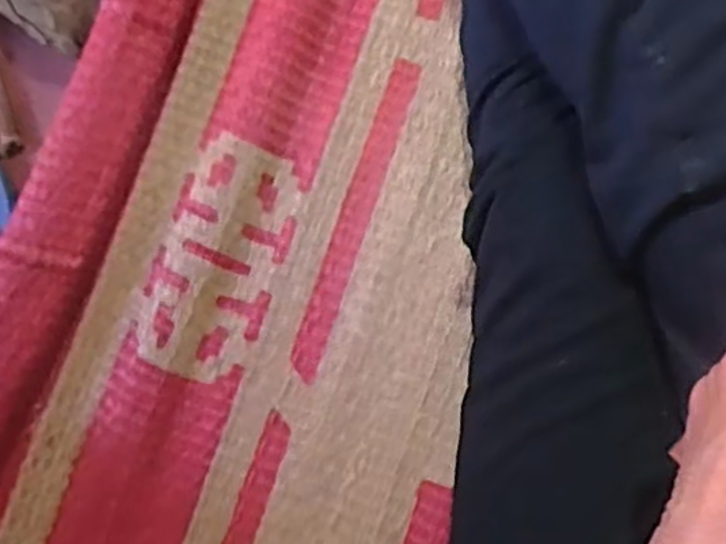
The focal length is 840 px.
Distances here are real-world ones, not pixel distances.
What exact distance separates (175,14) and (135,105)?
63mm

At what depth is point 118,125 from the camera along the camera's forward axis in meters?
0.497

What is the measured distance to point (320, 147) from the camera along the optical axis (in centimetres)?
52.1

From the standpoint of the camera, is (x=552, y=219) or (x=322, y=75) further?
(x=322, y=75)

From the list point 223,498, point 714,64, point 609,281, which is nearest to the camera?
point 714,64

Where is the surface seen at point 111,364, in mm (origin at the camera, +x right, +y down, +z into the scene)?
(-149, 56, 515)

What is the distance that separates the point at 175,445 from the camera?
1.638 feet

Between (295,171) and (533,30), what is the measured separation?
0.181 m

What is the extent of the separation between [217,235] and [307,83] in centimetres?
10.8

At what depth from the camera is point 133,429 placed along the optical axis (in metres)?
0.498

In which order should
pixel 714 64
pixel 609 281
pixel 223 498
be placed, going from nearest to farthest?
pixel 714 64 < pixel 609 281 < pixel 223 498

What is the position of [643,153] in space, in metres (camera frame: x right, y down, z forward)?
(0.113, -0.048, 0.332)

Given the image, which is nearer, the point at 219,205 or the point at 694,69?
the point at 694,69

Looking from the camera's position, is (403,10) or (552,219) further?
(403,10)

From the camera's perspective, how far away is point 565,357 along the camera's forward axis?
1.216 ft

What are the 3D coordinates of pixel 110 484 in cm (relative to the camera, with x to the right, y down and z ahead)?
(-14.5, 12.4, 49.6)

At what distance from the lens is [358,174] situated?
51.4cm

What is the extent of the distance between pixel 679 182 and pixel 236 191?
0.901 ft

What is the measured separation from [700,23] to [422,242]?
0.216 m

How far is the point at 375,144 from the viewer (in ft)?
1.686

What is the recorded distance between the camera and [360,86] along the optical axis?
20.29 inches

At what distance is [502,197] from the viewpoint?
0.395 metres

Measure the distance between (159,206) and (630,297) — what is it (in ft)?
0.966
